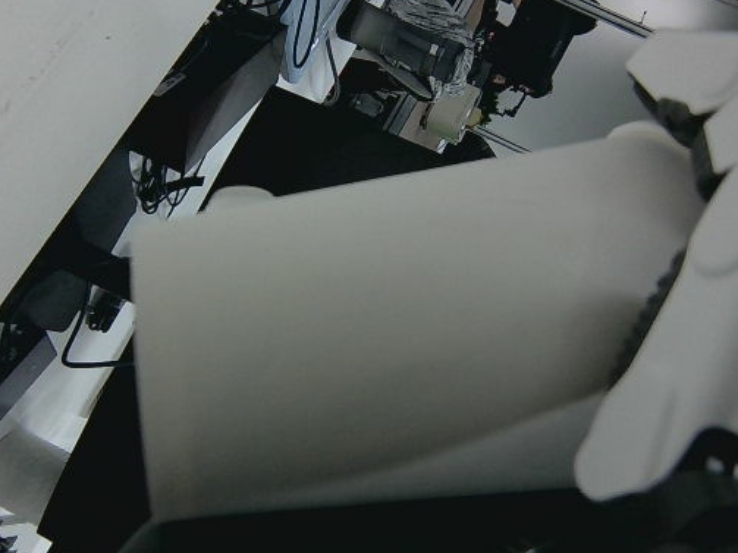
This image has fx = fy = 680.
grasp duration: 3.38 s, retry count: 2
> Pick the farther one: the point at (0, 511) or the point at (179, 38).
the point at (0, 511)
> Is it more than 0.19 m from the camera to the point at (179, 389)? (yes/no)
no
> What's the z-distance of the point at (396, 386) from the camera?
0.108 m
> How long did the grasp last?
3.38 s
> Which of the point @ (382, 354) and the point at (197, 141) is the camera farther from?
the point at (197, 141)
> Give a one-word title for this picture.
Closeup
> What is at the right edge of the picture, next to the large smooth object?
It's a pale gripper finger with dark parts at its joints.
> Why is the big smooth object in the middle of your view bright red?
It isn't red; it's a plain whitish-grey.
